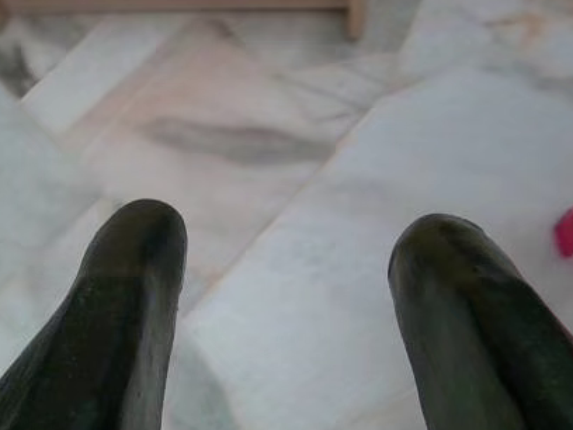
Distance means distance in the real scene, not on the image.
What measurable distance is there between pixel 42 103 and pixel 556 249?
69.0 cm

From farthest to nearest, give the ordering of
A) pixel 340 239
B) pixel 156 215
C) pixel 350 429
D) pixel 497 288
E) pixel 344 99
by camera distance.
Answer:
pixel 344 99 > pixel 340 239 > pixel 350 429 > pixel 156 215 > pixel 497 288

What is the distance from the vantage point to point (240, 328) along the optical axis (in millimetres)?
612

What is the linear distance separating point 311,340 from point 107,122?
0.414 m

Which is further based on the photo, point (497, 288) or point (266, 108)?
point (266, 108)

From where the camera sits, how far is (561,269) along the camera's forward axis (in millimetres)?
606

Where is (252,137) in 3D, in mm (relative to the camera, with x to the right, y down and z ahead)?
(-47, -101, 738)

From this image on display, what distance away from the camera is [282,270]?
639 mm

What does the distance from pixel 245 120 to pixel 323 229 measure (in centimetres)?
19.7

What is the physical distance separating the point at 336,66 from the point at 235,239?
286 mm

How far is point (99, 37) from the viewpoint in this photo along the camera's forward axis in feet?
2.766

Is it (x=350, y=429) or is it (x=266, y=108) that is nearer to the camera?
(x=350, y=429)

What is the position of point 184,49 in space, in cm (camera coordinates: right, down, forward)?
(-14.9, -24.0, 81.8)

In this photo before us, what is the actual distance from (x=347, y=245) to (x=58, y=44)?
0.546 metres

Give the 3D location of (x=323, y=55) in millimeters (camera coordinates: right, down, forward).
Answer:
(49, -220, 789)

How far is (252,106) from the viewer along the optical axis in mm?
762

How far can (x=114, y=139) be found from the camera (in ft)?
2.486

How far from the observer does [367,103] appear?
745 mm

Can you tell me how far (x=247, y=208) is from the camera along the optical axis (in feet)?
2.243

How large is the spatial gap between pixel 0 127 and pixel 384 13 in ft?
1.866

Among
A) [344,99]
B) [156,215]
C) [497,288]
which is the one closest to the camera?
[497,288]

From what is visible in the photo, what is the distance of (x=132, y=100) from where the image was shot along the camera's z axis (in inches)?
30.86

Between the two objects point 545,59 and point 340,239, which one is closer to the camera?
point 340,239
